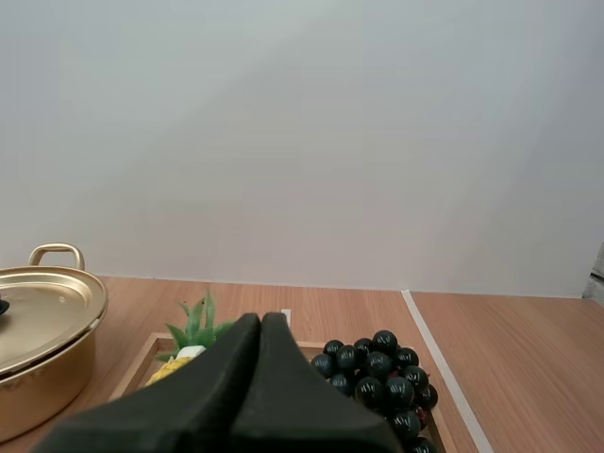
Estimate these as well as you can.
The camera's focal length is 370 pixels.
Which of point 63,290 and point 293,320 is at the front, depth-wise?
Point 63,290, it seems.
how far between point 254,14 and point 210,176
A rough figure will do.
The distance is about 187 millimetres.
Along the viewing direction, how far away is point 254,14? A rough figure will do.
It's 388 millimetres away.
